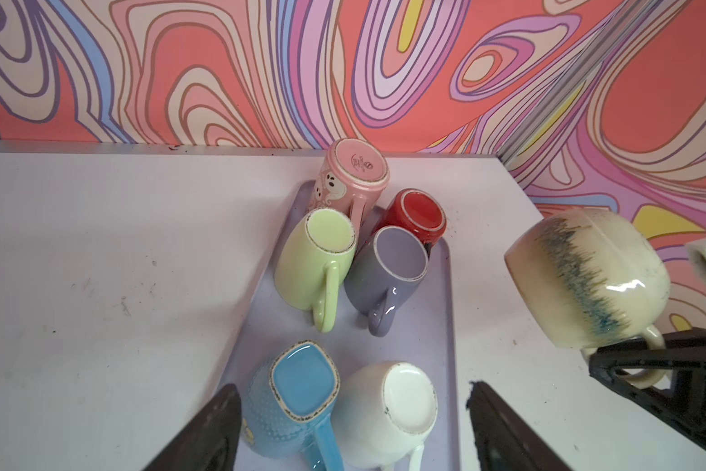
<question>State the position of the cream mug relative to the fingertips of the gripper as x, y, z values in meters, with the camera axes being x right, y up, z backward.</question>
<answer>0.164, 0.019, -0.120</answer>
